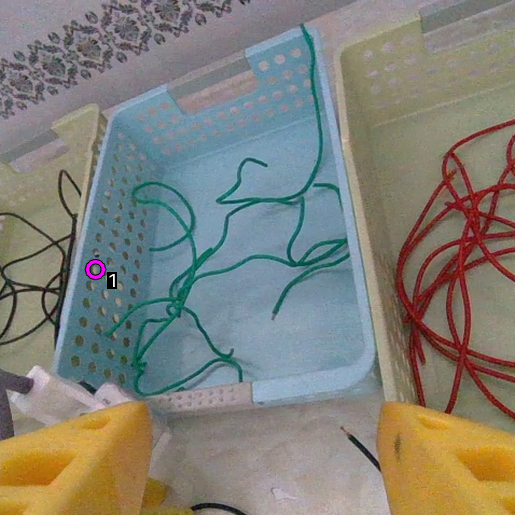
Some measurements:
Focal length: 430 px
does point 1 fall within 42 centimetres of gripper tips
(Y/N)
Y
